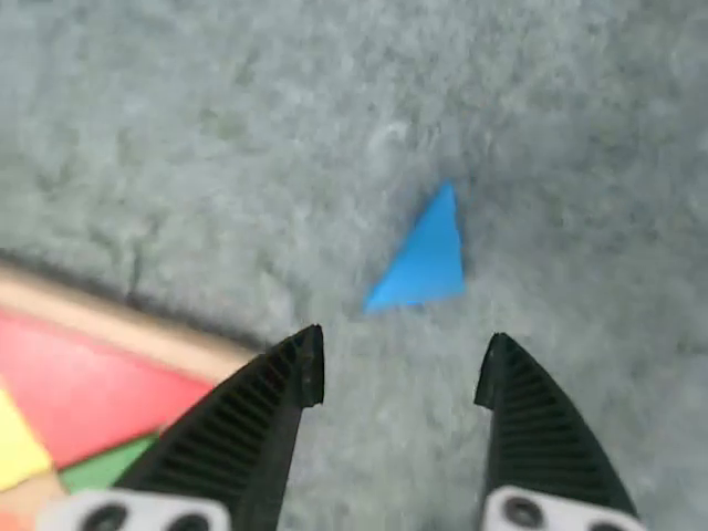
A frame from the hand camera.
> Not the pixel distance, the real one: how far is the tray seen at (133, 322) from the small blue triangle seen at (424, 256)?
9.7 centimeters
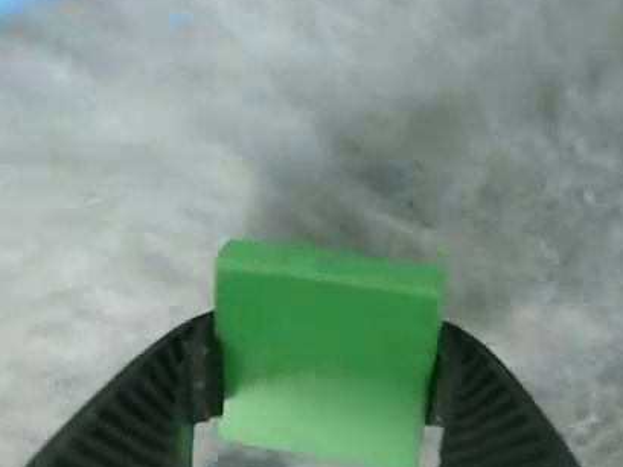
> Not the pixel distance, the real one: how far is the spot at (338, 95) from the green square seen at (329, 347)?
4.2 centimeters
